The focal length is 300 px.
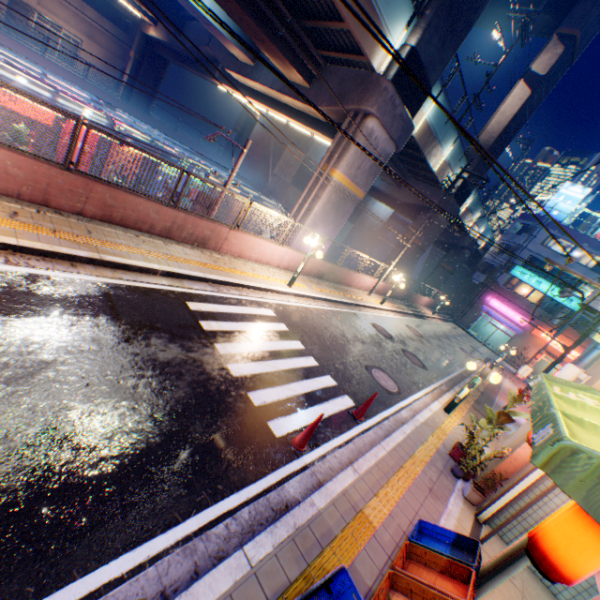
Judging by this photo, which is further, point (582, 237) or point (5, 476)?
point (582, 237)

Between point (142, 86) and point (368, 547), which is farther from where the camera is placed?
point (142, 86)

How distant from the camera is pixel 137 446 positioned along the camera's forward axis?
398 centimetres

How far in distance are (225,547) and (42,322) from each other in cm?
428

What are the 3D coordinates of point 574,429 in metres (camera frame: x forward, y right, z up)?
(2.93, 2.68, -1.27)

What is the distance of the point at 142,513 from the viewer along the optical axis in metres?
3.40

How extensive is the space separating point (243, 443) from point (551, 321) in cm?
3163

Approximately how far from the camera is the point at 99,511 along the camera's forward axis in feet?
10.5

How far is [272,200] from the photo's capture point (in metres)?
28.7

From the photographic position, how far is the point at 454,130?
1986cm

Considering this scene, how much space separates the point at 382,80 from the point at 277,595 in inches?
655

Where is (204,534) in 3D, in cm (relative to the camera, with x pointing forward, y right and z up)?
(356, -113, -278)

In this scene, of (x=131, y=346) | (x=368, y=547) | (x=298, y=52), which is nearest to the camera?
(x=368, y=547)

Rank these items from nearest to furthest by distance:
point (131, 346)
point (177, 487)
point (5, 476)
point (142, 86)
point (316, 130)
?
point (5, 476) < point (177, 487) < point (131, 346) < point (316, 130) < point (142, 86)

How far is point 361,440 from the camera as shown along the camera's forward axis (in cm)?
682

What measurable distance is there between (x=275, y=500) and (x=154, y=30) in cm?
3803

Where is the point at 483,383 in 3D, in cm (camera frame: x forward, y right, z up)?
(1770, 1082, -495)

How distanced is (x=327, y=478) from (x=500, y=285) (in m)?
40.5

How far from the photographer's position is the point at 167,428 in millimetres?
4422

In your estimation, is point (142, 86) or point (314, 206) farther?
point (142, 86)

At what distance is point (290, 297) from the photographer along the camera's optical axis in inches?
476

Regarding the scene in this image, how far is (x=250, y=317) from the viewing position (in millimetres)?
8820

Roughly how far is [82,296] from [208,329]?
8.35 feet
